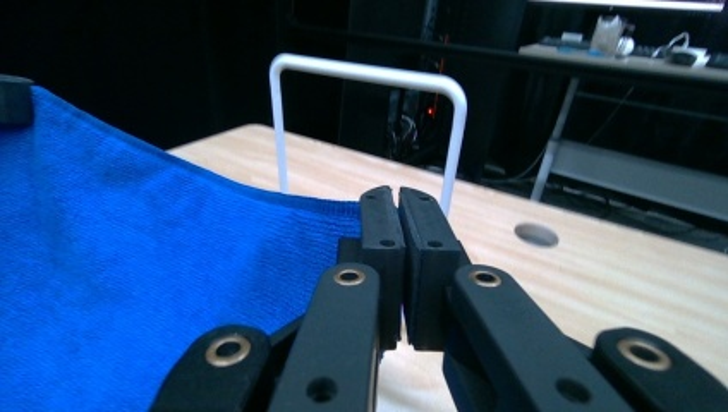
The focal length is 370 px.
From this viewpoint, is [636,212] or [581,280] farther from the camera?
[636,212]

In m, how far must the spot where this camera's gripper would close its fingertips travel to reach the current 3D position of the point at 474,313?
0.052

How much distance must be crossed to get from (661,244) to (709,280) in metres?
0.061

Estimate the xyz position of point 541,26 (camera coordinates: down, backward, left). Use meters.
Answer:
(-0.846, -1.749, -0.842)

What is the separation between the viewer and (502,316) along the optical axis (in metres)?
0.061

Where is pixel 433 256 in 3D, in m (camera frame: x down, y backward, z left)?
(0.011, -0.078, -0.015)

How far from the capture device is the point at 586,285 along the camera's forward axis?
36.3 cm

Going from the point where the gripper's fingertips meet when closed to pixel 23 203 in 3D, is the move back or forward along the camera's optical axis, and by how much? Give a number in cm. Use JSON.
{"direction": "forward", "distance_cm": 8.0}

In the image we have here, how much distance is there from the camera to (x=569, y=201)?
6.160 ft

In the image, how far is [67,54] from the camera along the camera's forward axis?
96.4cm

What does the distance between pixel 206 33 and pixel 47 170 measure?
1241 millimetres

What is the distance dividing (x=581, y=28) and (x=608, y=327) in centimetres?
179.0

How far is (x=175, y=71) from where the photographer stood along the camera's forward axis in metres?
1.197

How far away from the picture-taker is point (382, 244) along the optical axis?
0.083m

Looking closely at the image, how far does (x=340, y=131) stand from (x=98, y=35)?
87.7 cm

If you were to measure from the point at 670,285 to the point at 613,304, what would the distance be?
0.266 ft

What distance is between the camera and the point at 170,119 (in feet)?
4.017

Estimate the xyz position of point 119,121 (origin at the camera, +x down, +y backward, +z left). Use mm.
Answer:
(-252, -1103, 727)

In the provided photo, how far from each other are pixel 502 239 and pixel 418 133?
1.654 metres

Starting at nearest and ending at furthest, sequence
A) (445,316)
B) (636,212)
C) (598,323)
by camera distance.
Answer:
(445,316)
(598,323)
(636,212)

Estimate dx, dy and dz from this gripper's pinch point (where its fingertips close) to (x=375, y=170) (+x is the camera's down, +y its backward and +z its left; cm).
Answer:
(-6.0, -46.1, -0.9)

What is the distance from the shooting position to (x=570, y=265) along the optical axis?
1.283 feet

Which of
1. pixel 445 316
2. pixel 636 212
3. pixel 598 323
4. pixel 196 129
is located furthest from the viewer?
pixel 636 212

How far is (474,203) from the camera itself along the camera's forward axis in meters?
0.497

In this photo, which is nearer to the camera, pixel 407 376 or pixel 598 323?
pixel 407 376

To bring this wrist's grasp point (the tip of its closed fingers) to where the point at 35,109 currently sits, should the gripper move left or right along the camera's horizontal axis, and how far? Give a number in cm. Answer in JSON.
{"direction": "left", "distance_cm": 18.7}

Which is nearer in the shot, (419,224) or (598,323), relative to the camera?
(419,224)
